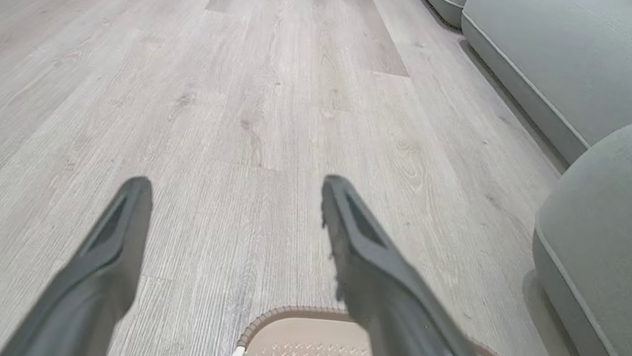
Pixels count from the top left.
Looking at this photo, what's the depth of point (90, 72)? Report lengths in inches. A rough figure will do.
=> ~41 in
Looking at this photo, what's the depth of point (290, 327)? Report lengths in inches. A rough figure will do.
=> ~19 in
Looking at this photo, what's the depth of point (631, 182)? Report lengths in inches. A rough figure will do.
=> ~24 in
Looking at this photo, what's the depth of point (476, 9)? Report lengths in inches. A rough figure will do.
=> ~66 in
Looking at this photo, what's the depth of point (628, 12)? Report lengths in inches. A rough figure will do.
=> ~44 in
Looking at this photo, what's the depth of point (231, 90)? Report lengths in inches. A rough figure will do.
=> ~45 in
